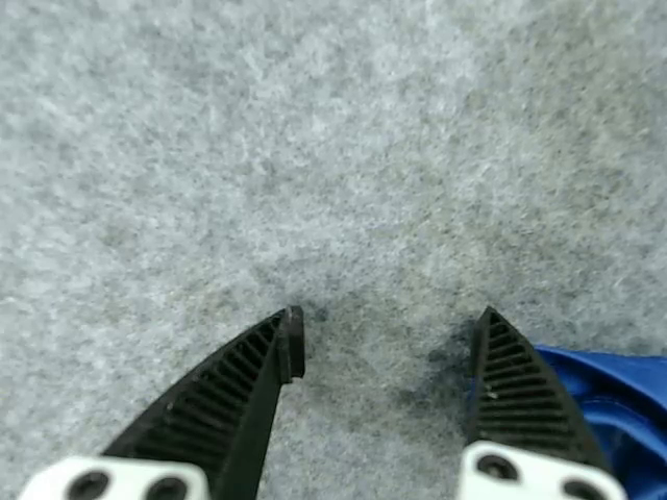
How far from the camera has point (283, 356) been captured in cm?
10.9

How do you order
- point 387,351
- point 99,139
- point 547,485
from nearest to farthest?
1. point 547,485
2. point 99,139
3. point 387,351

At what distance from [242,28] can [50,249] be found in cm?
6.7

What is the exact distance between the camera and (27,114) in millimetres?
101

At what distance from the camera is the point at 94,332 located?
0.388 feet

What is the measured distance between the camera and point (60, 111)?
0.333 ft

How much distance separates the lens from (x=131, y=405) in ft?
0.41

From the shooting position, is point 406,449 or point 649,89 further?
point 406,449

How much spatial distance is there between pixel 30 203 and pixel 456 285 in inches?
4.05

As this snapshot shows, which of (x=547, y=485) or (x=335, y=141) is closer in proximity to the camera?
(x=547, y=485)

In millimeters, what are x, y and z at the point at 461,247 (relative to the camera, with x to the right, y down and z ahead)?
(35, 1, 118)

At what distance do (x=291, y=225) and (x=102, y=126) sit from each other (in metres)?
0.05

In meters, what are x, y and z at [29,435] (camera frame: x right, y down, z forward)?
(-0.078, 0.051, 0.127)

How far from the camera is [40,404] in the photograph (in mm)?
124

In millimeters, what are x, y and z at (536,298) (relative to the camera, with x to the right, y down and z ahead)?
(56, 14, 124)

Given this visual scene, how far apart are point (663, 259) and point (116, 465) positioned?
13.4cm

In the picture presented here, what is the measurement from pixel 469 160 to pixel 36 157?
0.10 m

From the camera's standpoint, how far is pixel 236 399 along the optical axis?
0.09 m

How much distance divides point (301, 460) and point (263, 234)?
0.221 ft

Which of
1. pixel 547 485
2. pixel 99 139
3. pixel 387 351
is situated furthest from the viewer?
pixel 387 351

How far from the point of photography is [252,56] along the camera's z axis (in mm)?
101

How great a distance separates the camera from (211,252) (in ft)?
0.37
